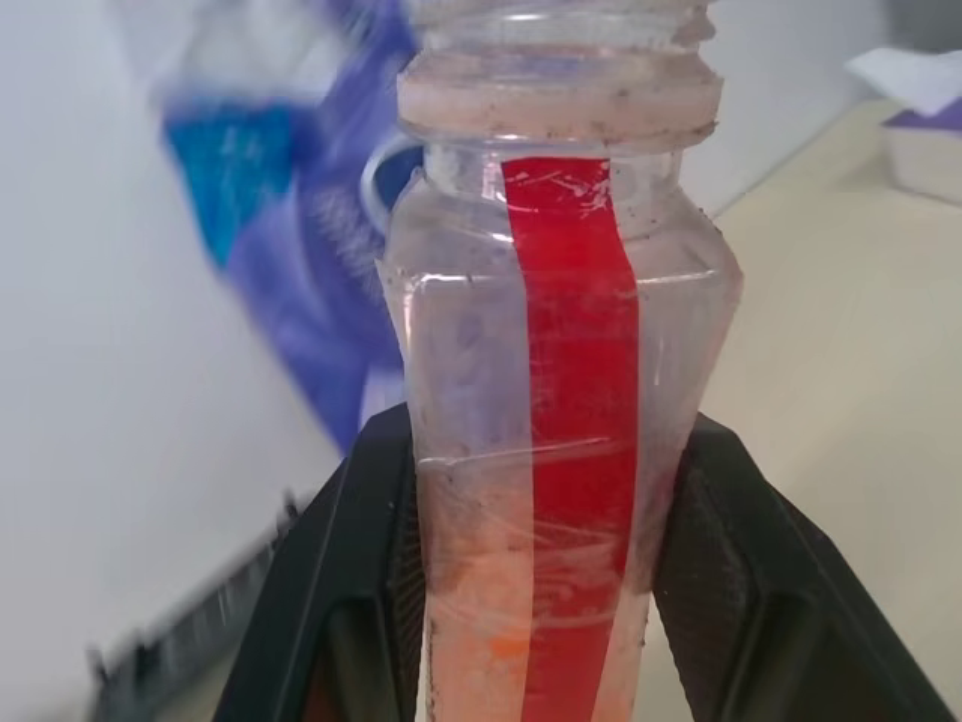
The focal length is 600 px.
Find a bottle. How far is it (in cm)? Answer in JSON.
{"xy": [562, 292], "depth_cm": 6.2}
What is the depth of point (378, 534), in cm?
6.2
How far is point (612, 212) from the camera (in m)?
0.066
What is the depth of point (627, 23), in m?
0.061
